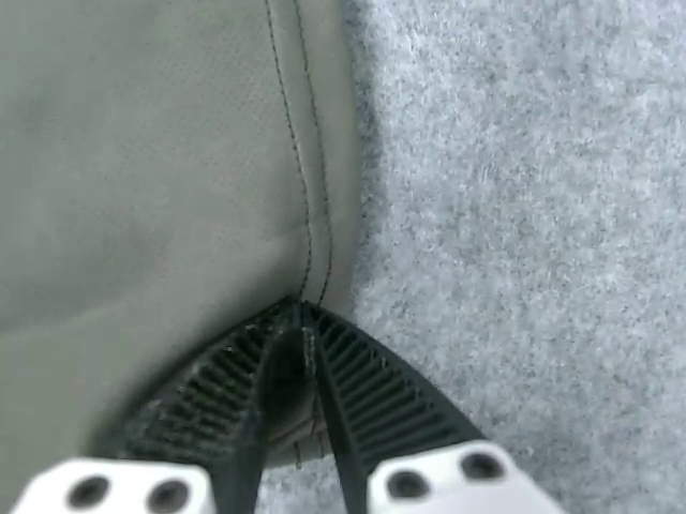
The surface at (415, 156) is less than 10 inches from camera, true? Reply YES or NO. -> YES
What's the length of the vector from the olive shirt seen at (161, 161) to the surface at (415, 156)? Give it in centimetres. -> around 6.8 centimetres
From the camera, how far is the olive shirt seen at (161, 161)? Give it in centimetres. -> around 12.1 centimetres
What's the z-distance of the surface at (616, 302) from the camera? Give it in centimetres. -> around 15.2 centimetres
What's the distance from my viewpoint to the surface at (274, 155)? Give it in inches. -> around 4.8 inches
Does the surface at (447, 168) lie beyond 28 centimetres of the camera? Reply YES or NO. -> NO
